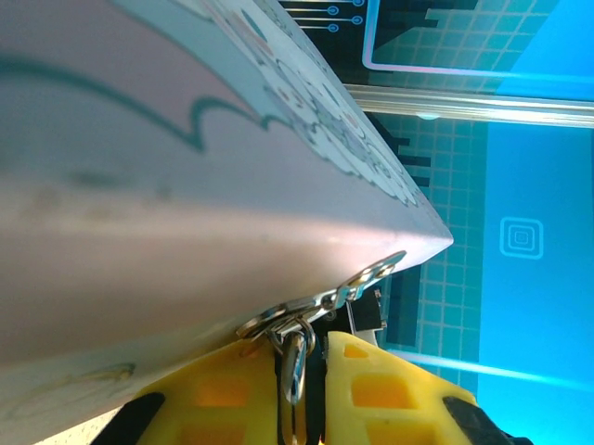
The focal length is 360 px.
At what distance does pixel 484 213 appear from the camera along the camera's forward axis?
27.41 inches

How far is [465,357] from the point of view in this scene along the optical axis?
0.641 meters

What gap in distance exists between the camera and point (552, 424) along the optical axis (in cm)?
60.1

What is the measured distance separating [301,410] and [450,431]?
29 mm

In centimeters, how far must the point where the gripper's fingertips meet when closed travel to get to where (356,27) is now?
63.3

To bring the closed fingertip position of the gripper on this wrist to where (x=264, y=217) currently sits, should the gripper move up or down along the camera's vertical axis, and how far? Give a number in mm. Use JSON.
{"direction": "up", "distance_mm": 35}

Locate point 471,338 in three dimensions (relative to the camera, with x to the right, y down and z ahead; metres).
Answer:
(0.314, 0.211, 0.647)

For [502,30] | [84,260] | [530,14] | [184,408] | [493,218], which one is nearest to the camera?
[84,260]

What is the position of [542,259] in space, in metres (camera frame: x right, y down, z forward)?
(0.455, 0.069, 0.663)

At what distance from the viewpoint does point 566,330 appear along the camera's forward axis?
24.81 inches

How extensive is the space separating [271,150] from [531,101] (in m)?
0.828

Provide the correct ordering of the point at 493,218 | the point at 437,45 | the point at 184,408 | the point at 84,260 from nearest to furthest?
the point at 84,260 < the point at 184,408 < the point at 437,45 < the point at 493,218

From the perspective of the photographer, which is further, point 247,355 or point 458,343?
point 458,343

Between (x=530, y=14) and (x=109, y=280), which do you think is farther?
(x=530, y=14)

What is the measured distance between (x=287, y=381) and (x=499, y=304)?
0.705 m

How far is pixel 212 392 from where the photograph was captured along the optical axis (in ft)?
0.214

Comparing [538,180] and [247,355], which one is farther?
[538,180]

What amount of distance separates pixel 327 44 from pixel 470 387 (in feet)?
2.173

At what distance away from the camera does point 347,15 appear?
1.908ft

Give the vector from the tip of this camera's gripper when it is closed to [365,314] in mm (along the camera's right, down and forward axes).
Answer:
(40, 21, 124)

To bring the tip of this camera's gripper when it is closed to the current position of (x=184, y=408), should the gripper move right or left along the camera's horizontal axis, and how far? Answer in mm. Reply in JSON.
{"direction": "left", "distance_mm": 20}

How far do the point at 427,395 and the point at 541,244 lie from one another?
748mm

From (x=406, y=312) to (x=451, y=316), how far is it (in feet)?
0.268

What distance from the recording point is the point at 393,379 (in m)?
0.069

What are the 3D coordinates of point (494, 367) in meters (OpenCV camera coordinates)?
(0.348, 0.257, 0.632)

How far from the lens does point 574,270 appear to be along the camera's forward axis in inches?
25.66

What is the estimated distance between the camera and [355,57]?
26.70 inches
